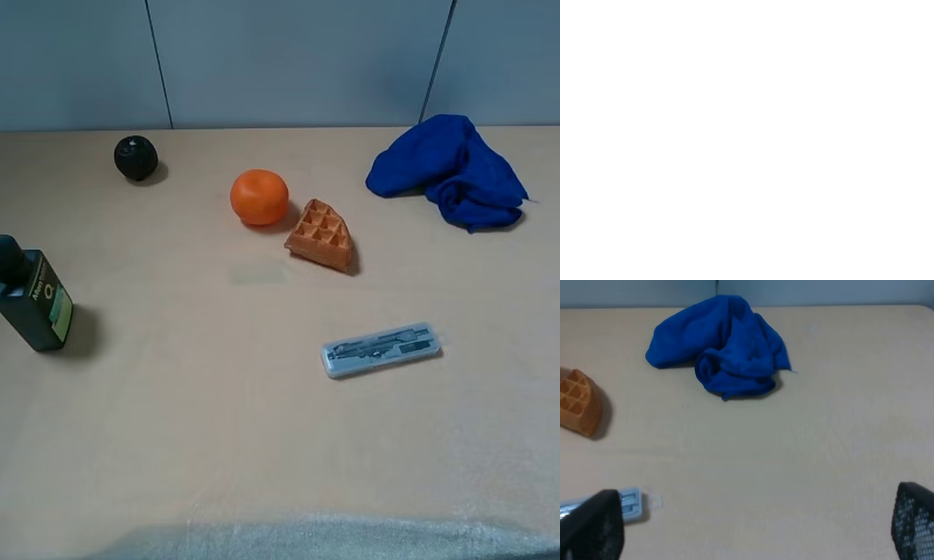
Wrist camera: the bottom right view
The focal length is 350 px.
1. How far to the side of the end effector does the waffle located at x=579, y=402 lie in centimetres? Positive means right.
-20.7
2. Tool tip moves 80 centimeters along its heading. Still short of the waffle located at x=579, y=402 afterwards?
nope
